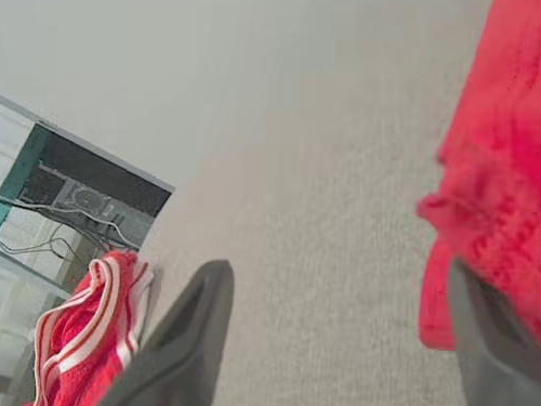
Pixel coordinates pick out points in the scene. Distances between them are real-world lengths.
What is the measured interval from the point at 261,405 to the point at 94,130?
0.844m

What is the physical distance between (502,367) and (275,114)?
1.218 ft

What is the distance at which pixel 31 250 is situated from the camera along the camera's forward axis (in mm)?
2097

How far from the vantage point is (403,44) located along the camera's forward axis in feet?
0.949

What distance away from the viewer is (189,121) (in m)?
0.920

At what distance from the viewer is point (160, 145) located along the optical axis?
3.243ft

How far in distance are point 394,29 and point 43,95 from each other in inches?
30.46

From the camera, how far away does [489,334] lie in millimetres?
80

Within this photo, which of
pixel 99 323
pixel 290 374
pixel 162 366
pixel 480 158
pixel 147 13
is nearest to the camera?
pixel 162 366

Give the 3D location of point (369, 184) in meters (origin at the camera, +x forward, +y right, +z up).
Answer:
(0.240, 0.045, 0.009)

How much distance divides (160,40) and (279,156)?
19.54 inches

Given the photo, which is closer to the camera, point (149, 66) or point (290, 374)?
point (290, 374)

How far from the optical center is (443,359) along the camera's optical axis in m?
0.157

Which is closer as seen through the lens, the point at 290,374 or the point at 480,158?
the point at 480,158

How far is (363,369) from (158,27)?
68.2 cm

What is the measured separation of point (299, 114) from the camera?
0.375 metres

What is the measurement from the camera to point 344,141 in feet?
0.935

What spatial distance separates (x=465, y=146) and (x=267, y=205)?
8.71 inches

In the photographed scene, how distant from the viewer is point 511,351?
0.249 feet

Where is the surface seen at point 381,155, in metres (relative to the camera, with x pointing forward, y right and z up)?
(0.245, 0.051, 0.022)

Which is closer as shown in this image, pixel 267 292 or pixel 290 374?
pixel 290 374

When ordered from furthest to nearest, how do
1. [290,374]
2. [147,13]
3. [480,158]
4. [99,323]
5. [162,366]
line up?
[147,13], [99,323], [290,374], [480,158], [162,366]

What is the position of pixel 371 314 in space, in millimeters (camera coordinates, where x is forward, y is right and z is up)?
(195, 37, -42)
